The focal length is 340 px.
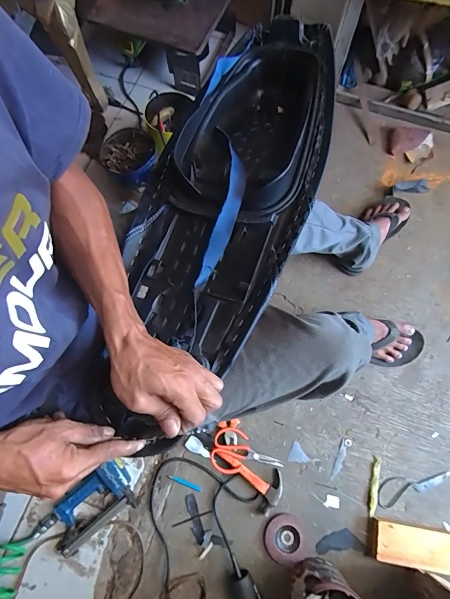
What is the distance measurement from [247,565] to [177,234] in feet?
2.47

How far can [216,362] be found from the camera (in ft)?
1.43

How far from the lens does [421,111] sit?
1.05 metres

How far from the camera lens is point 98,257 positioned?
376 millimetres

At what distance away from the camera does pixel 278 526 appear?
0.77 metres

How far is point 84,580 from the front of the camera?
2.423 ft

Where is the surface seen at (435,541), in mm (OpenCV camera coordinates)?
(461, 531, 738)

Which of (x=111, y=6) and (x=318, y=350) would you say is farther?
(x=111, y=6)

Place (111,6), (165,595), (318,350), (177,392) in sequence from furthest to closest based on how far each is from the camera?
1. (111,6)
2. (165,595)
3. (318,350)
4. (177,392)

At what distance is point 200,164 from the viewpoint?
529mm

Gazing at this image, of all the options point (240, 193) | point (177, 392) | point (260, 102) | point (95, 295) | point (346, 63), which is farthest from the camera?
point (346, 63)

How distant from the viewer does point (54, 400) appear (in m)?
0.42

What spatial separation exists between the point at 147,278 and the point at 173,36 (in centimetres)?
70.4

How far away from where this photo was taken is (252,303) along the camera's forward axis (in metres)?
0.46

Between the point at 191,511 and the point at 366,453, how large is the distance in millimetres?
441

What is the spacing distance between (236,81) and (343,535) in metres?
0.97

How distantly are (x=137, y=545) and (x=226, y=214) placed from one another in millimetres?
758

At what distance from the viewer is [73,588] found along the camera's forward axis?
2.407 ft

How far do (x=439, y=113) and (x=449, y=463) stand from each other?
102.2 centimetres

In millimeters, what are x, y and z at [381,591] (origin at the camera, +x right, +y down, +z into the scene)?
(336, 628, 723)

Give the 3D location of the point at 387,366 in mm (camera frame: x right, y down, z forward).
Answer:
(423, 174, 874)

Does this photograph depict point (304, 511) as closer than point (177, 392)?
No

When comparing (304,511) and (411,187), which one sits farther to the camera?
(411,187)
